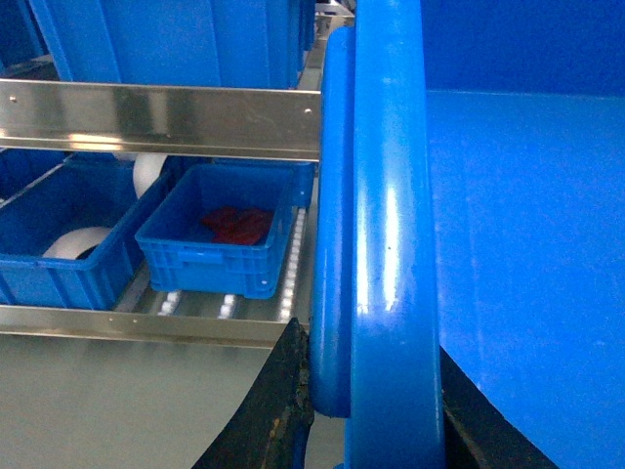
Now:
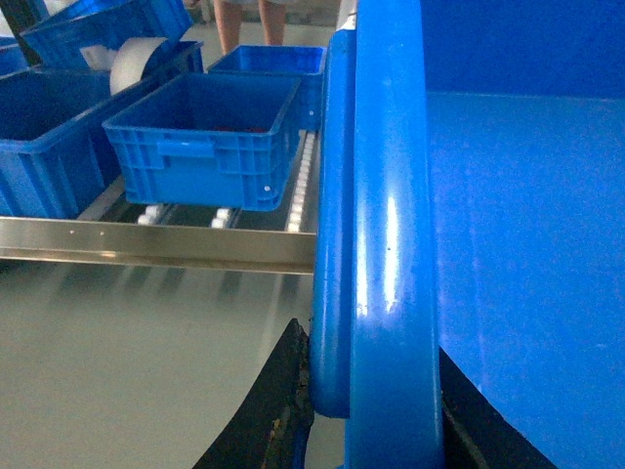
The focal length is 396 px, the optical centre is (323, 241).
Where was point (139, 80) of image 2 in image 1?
[158, 177]
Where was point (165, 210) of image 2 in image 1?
[183, 295]
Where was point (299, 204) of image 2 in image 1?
[290, 289]
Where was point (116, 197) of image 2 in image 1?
[144, 286]
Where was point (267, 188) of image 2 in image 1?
[264, 282]
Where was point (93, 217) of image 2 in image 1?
[127, 308]
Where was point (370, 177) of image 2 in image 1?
moved
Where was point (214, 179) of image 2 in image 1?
[222, 275]
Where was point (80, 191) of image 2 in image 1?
[116, 284]
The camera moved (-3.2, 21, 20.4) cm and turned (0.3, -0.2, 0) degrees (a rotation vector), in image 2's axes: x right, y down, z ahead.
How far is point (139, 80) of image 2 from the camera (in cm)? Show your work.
Match in image 1: (158, 177)
Lens distortion: small
Corrected for the turn = (158, 177) rotated by (-0.3, 0.2, 0) degrees = (160, 179)
Disparity in y = 179 - 80 = 99 px
Pixels from centre = 179 - 241 = -62 px
Depth = (focal length * move down - pixels from centre * move ahead) / disparity = (396 * 21 - (-62) * 20.4) / 99 = (8316 - (-1264.8)) / 99 = 9580.8 / 99 = 96.8 cm
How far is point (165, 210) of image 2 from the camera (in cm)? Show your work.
Match in image 1: (183, 295)
Lens distortion: small
Corrected for the turn = (183, 295) rotated by (-0.3, 0.2, 0) degrees = (184, 297)
Disparity in y = 297 - 210 = 87 px
Pixels from centre = 297 - 241 = 56 px
Depth = (focal length * move down - pixels from centre * move ahead) / disparity = (396 * 21 - 56 * 20.4) / 87 = (8316 - 1142.4) / 87 = 7173.6 / 87 = 82.5 cm
